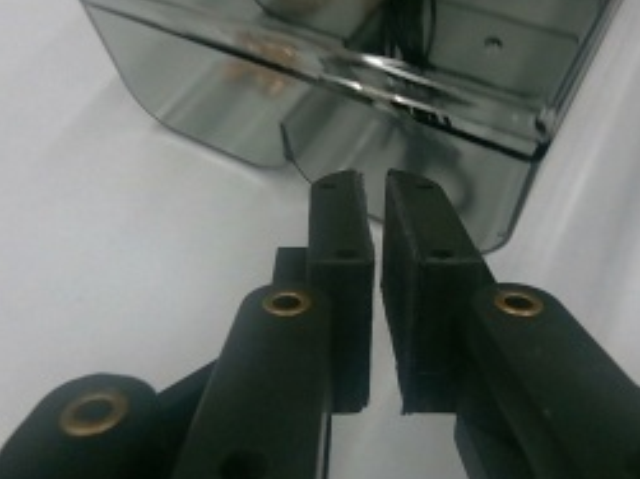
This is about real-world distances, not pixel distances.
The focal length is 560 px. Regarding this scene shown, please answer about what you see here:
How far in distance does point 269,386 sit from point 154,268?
0.098 meters

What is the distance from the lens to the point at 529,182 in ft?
0.357

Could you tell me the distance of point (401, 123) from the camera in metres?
0.112

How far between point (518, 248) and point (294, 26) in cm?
11.3

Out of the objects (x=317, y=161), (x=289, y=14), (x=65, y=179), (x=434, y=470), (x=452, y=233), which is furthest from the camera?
(x=289, y=14)

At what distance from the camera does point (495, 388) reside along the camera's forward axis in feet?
0.217

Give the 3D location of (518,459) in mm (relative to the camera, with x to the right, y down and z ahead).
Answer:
(23, 25, 63)

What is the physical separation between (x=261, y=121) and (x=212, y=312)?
5.0cm

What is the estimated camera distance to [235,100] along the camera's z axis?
0.141m

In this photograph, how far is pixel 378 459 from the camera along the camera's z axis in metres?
0.119

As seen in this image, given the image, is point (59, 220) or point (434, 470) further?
point (59, 220)

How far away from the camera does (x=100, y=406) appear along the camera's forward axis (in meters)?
0.062

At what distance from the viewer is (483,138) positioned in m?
0.104

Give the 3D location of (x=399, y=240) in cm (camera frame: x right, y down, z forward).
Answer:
(1.3, 0.0, 9.0)

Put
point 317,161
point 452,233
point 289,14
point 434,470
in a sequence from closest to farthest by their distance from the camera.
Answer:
point 452,233 → point 434,470 → point 317,161 → point 289,14

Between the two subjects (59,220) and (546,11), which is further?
(546,11)

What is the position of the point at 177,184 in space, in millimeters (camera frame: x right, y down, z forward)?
(-42, -16, 166)

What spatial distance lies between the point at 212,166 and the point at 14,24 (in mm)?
119

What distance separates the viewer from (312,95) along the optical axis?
0.120 m

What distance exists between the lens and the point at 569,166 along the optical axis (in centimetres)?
15.4

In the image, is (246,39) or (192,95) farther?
(192,95)

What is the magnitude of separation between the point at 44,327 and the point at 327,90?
0.312ft

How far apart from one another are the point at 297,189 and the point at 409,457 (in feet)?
0.257
